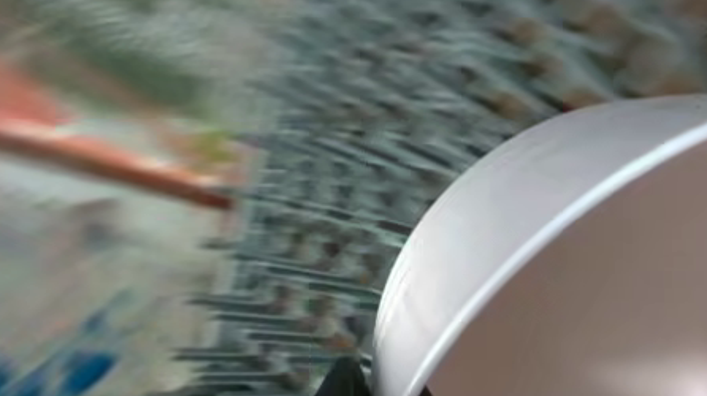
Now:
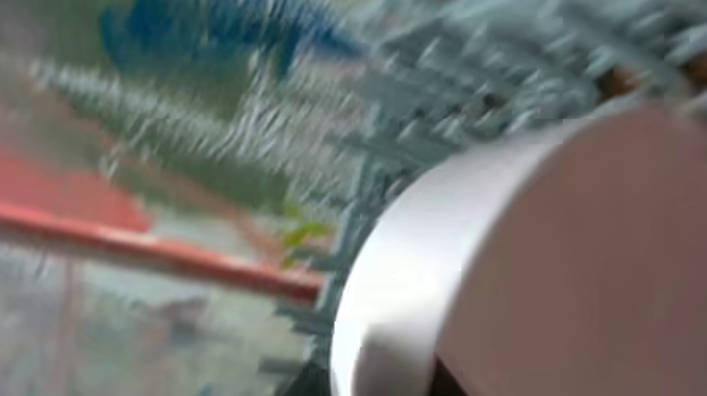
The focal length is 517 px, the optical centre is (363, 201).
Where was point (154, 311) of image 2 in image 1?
[63, 212]
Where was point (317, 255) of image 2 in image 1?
[234, 163]
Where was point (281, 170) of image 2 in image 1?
[200, 72]
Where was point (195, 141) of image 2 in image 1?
[111, 33]
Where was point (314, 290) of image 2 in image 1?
[227, 200]
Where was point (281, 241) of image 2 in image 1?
[195, 145]
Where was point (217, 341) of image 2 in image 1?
[130, 245]
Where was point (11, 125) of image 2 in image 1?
out of view
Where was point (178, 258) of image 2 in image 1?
[91, 157]
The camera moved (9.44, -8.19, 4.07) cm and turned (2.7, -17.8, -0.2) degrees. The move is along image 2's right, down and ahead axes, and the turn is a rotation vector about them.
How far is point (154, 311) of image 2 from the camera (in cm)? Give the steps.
Match in image 1: (63, 212)
Lens distortion: small
Corrected for the turn = (63, 212) rotated by (-2.7, 17.8, 0.2) degrees = (250, 233)
Parallax in x = 250 − 154 = 96 px
Pixels from centre = 250 − 363 = -113 px
Depth = (focal length × move right − pixels from centre × move ahead) / parallax = (517 × 9.44 − (-113) × 4.07) / 96 = (4880.48 − (-459.91)) / 96 = 5340.39 / 96 = 55.6 cm
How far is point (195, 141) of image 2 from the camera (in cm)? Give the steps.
Match in image 1: (111, 33)
Lens distortion: small
Corrected for the turn = (111, 33) rotated by (-2.7, 17.8, 0.2) degrees = (291, 73)
Parallax in x = 291 − 195 = 96 px
Pixels from centre = 291 − 363 = -72 px
Depth = (focal length × move right − pixels from centre × move ahead) / parallax = (517 × 9.44 − (-72) × 4.07) / 96 = (4880.48 − (-293.04)) / 96 = 5173.52 / 96 = 53.9 cm
